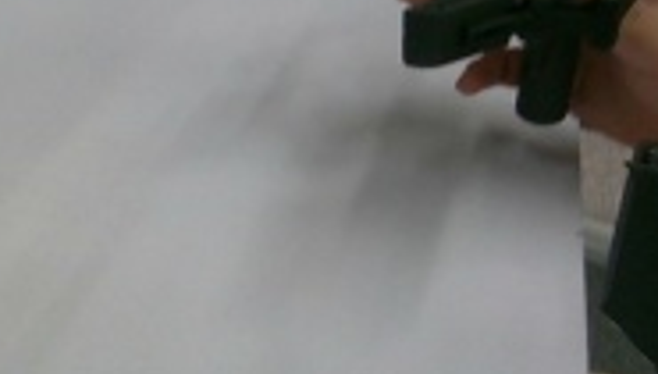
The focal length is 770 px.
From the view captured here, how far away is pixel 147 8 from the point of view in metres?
0.46

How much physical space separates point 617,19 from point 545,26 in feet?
0.08

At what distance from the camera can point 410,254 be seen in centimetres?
34.3

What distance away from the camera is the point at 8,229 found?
0.983ft

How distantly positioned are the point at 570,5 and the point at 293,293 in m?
0.15

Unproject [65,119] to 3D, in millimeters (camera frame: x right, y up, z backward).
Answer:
(-128, 33, -360)

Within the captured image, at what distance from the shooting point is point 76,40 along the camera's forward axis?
414 millimetres

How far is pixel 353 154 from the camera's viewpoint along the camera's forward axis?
388 millimetres

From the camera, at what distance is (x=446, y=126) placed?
426 mm

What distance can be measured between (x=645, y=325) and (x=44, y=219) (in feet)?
0.87

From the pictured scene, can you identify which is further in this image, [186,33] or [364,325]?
[186,33]

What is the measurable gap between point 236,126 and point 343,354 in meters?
0.14

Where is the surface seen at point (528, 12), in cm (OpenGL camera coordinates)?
(6.7, 6.1, -28.1)

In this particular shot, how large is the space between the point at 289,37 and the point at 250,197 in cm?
15.0

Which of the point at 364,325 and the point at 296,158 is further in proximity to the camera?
the point at 296,158

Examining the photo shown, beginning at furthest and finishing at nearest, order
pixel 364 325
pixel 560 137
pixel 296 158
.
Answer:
1. pixel 560 137
2. pixel 296 158
3. pixel 364 325

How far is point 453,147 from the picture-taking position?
41.2cm

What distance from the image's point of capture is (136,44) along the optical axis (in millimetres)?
425

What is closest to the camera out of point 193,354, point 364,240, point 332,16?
point 193,354

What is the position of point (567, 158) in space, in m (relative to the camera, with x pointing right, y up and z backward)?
(0.119, 0.015, -0.426)

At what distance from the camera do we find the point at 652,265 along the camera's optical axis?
92mm

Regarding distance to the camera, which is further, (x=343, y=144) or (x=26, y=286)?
(x=343, y=144)

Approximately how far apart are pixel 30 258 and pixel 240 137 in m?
0.13
